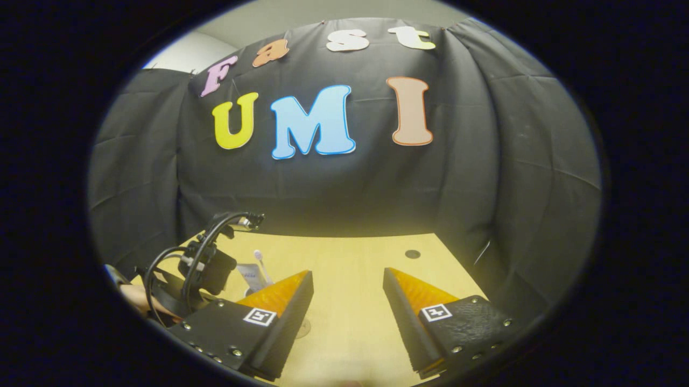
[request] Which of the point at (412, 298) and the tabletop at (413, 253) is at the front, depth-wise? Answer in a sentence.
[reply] Comparing how far the point at (412, 298) and the tabletop at (413, 253) are from the camera, the nearer is the point at (412, 298).
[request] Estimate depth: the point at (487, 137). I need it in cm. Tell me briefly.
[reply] The depth at the point at (487, 137) is 46.3 cm.
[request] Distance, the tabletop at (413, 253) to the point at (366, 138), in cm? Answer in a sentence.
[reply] The straight-line distance between the tabletop at (413, 253) and the point at (366, 138) is 46.8 cm.
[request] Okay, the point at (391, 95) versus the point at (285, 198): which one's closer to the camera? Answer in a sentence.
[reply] Between the point at (391, 95) and the point at (285, 198), the one that comes first in depth is the point at (391, 95).
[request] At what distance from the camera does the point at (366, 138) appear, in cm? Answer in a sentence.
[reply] Looking through the camera, the point at (366, 138) is about 55.2 cm away.
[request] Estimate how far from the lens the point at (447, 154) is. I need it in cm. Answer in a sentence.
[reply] As far as I can tell, the point at (447, 154) is 52.1 cm from the camera.
